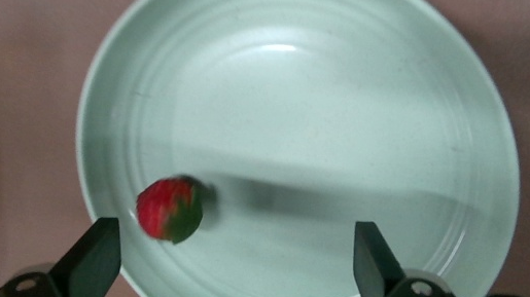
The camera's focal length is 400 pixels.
[request] pointing at the pale mint-green plate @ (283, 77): required horizontal and vertical move
1) 20 mm left, 67 mm up
2) 20 mm right, 67 mm down
3) 20 mm left, 67 mm down
4) 20 mm right, 67 mm up
[reply] 4
[request] Work out how much the end effector should move sideways and vertically to point at the red strawberry.
1) 36 mm right, 3 mm up
2) 36 mm left, 3 mm up
[reply] 2
[request] Determine the axial distance between the fingertips and the pale mint-green plate.
1) 53 mm
2) 31 mm
3) 19 mm
[reply] 2
[request] Estimate how far from the lens the red strawberry is.
1) 196 mm
2) 329 mm
[reply] 1
